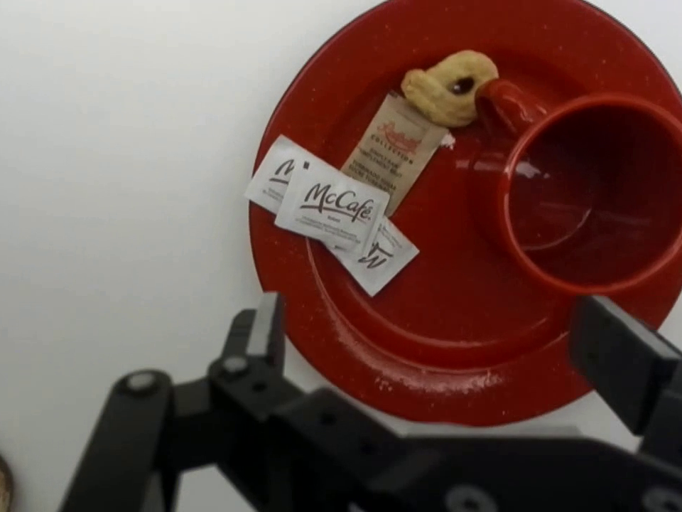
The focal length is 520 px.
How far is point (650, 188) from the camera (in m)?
0.268
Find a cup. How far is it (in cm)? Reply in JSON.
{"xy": [586, 200], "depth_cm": 31.6}
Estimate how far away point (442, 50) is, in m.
0.298
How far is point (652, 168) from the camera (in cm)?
26.3
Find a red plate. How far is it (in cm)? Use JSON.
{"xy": [444, 350], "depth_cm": 33.3}
